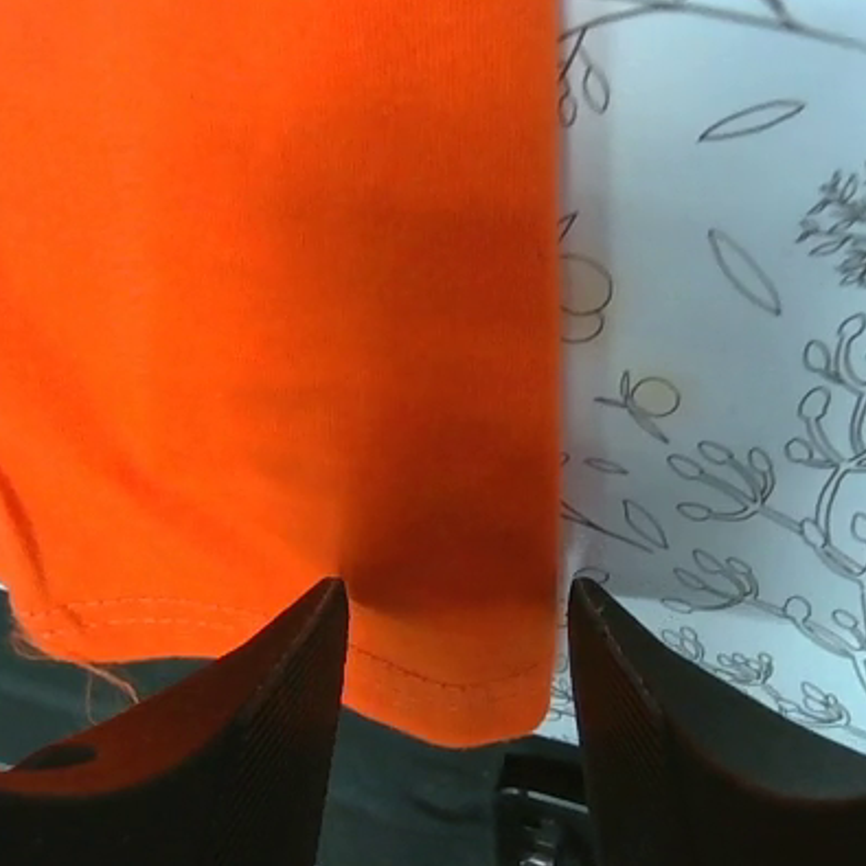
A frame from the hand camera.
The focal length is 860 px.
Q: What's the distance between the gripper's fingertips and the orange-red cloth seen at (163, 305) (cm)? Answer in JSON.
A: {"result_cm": 6.8}
